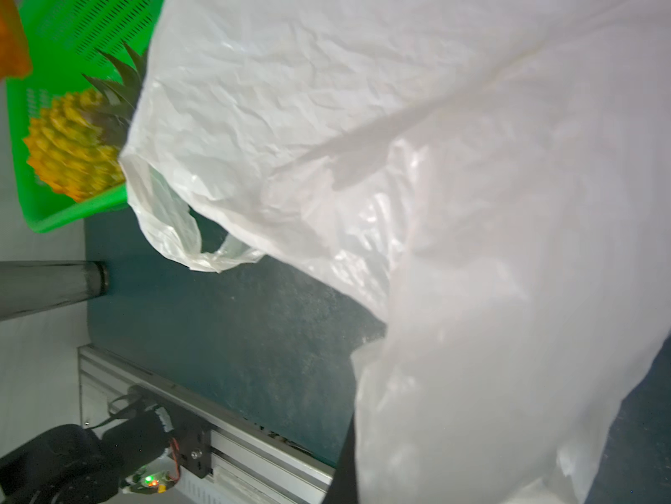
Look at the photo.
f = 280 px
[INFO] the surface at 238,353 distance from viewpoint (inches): 14.4
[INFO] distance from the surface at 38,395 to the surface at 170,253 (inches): 23.1
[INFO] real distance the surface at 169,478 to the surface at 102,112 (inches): 17.3
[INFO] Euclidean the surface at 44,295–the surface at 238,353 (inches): 14.5
